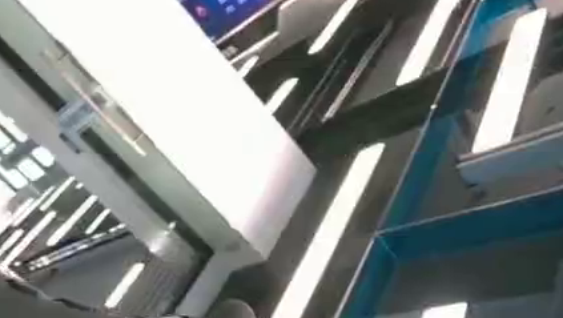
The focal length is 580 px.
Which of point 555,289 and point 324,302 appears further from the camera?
point 324,302

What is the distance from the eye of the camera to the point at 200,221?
4.01 meters

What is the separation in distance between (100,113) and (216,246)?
121.1cm

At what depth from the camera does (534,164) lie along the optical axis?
8.583ft

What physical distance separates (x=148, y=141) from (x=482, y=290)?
88.88 inches

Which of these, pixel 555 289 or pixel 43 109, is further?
pixel 43 109

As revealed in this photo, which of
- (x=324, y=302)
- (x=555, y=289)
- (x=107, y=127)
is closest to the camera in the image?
(x=555, y=289)

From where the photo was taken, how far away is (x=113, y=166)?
4123 millimetres

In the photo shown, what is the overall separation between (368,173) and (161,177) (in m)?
1.37

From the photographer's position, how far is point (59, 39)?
11.519ft

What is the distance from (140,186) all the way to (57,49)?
3.540 feet

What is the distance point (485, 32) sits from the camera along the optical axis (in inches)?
167.33

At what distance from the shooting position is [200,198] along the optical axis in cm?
383.0

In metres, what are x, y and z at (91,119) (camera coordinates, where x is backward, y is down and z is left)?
(-3.784, -0.248, 1.211)

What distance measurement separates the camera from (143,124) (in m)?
3.67

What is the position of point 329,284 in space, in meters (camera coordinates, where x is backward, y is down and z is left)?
(-3.067, 0.680, -0.262)

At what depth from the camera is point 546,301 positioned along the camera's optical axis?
2166 millimetres

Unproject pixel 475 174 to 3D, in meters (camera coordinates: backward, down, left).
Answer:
(-2.812, 0.081, -0.970)

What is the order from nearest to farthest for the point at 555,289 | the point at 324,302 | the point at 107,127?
the point at 555,289
the point at 324,302
the point at 107,127

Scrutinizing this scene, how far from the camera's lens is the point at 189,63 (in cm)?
402.7

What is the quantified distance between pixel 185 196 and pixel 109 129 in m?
0.64

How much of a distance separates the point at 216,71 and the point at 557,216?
8.519 feet
